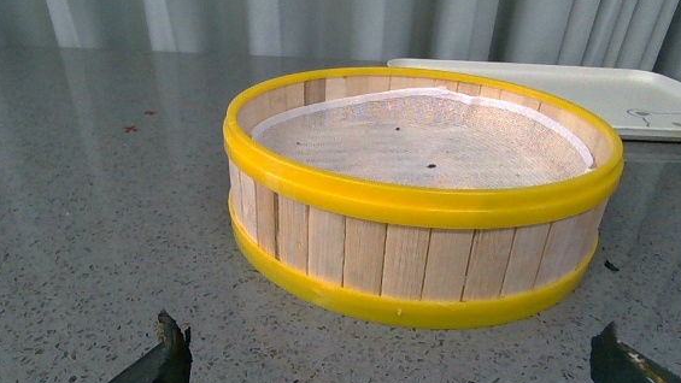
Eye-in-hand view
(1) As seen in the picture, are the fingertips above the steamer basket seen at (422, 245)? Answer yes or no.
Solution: No.
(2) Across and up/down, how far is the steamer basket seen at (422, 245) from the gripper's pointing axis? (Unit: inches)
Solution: Go 0.9 in to the right and 1.0 in down.
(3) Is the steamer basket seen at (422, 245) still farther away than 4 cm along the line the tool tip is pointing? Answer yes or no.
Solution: yes
